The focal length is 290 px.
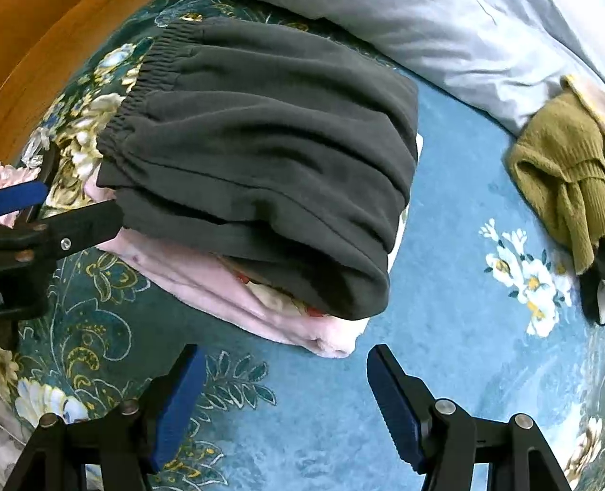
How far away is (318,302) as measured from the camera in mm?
192

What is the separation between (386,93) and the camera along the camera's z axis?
0.178 metres

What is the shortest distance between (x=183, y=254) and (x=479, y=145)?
408 mm

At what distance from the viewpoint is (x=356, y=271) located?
16.0 cm

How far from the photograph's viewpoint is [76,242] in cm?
8.6

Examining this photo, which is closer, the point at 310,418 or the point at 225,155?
the point at 225,155

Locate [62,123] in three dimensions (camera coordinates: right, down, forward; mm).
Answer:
(-383, -213, 331)

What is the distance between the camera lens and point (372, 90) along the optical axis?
17.3cm

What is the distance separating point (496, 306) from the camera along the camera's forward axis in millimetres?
302

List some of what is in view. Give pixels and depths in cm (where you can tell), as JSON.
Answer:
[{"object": "pink garment", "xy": [237, 299], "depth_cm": 24.5}, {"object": "unfolded olive sweater", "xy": [567, 180]}]

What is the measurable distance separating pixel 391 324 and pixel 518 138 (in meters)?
0.375

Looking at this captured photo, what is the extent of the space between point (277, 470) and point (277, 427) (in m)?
0.053

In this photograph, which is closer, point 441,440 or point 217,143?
point 441,440

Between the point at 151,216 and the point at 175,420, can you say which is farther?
the point at 151,216

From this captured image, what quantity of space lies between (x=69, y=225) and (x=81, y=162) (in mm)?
328

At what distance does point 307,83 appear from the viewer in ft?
0.559

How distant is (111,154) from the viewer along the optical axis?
18.2 centimetres

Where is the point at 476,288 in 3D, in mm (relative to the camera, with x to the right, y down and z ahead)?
(208, 47, 305)
